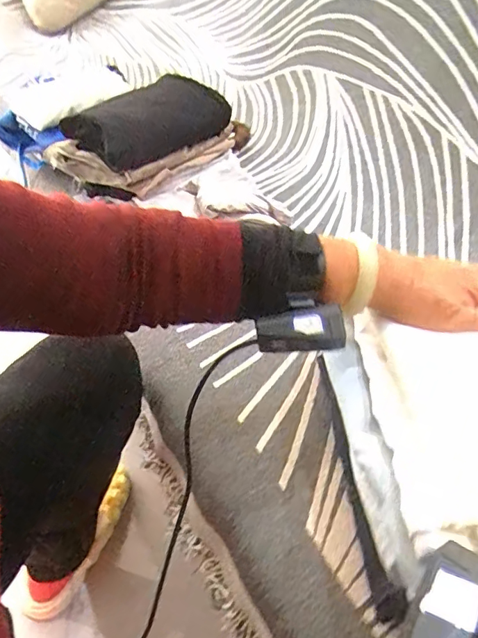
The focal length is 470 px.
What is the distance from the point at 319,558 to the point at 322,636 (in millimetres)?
55

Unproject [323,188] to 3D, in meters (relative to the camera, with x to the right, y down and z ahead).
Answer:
(0.195, -0.302, 1.097)

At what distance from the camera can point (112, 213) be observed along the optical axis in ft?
1.14

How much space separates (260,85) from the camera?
1106mm

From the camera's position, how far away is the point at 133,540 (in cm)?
106.9

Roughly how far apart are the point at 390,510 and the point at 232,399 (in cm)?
22.7

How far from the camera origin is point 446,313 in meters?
0.39

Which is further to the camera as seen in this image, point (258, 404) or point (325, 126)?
point (325, 126)

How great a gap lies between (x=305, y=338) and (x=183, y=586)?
0.81m

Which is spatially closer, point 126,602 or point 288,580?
point 288,580

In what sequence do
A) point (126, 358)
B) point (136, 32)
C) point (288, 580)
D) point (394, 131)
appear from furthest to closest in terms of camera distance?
1. point (136, 32)
2. point (394, 131)
3. point (126, 358)
4. point (288, 580)

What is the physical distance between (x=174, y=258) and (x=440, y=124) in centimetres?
64.8

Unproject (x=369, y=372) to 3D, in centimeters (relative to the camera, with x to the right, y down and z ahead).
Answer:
(11.2, 4.6, 40.6)

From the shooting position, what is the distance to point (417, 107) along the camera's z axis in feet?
2.65

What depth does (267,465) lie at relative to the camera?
0.45m

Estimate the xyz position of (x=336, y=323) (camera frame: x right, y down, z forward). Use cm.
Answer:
(7.8, 0.4, 37.9)

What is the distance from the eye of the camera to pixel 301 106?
3.500 feet

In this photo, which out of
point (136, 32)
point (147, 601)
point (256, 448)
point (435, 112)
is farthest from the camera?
point (136, 32)

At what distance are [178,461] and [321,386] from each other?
0.18 metres

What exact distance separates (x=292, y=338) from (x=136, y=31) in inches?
58.23

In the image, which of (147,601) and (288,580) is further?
(147,601)

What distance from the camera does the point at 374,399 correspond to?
0.39 meters

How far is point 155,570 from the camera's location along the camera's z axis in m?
1.04
